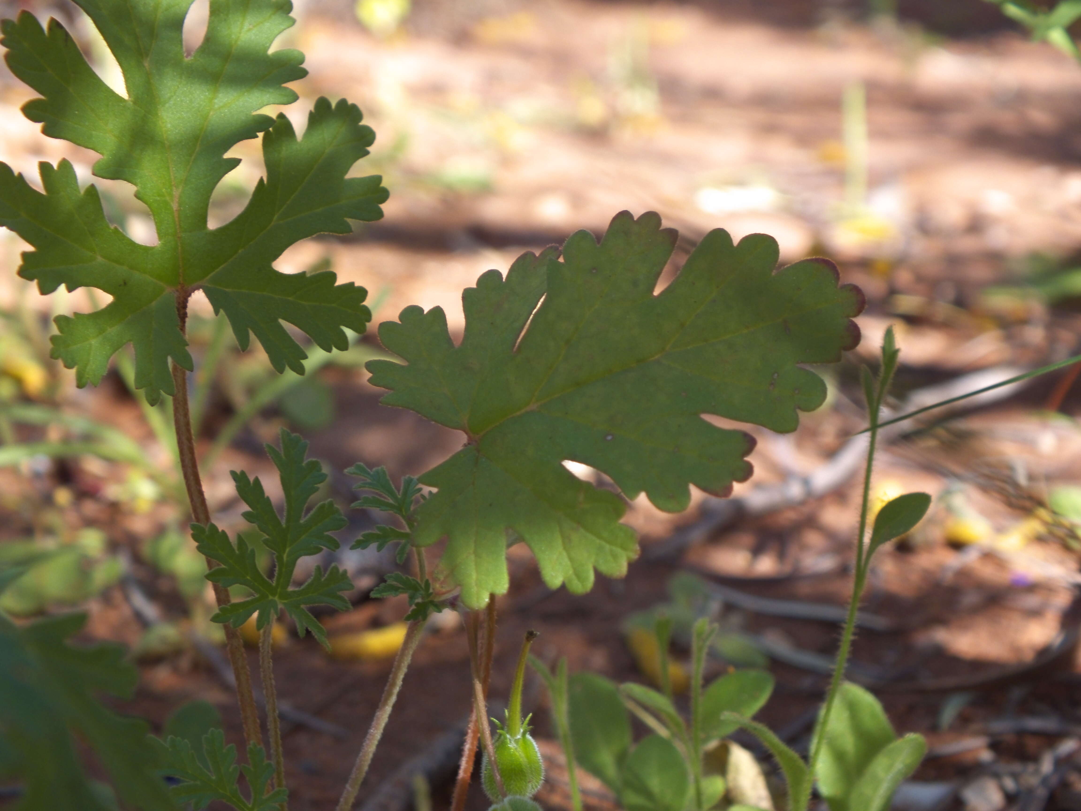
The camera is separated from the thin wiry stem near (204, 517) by 0.115 m.
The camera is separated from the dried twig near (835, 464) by 0.253 m.
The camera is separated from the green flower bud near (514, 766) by 0.114 m.
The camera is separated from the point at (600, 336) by 0.113 m.
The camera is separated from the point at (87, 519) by 0.234 m.
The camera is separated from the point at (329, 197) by 0.114 m.
